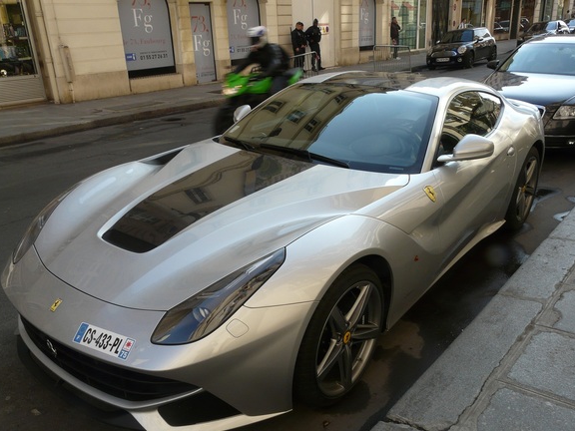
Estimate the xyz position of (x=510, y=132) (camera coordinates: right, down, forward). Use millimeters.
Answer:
(1889, -706, 4299)

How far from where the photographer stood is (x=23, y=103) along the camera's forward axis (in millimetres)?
14020

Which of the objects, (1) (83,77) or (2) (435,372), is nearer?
(2) (435,372)

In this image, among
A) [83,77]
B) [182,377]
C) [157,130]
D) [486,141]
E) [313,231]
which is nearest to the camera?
[182,377]

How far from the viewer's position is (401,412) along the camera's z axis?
2.44 m

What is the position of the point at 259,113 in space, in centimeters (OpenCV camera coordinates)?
(-23, -82, 409)

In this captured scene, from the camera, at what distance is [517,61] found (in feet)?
27.0

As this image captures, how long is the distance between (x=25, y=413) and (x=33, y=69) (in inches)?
542

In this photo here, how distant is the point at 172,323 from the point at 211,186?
1.16 m

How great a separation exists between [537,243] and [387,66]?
18463mm

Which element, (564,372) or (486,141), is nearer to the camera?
(564,372)

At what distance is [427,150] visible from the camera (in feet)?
10.7

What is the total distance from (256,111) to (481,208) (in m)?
1.90

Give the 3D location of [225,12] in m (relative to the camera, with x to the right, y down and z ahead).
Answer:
(-2.17, -7.08, 17.88)

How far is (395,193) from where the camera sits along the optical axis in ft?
9.53

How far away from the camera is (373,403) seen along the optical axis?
270cm

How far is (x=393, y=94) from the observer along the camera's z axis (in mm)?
3774

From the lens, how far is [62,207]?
3164mm

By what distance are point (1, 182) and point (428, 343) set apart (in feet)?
20.8

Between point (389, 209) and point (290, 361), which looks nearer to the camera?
point (290, 361)

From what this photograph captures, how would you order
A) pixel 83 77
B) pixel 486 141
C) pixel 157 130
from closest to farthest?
pixel 486 141
pixel 157 130
pixel 83 77

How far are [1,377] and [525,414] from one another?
2755 mm

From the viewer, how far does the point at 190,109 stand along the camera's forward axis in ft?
45.2
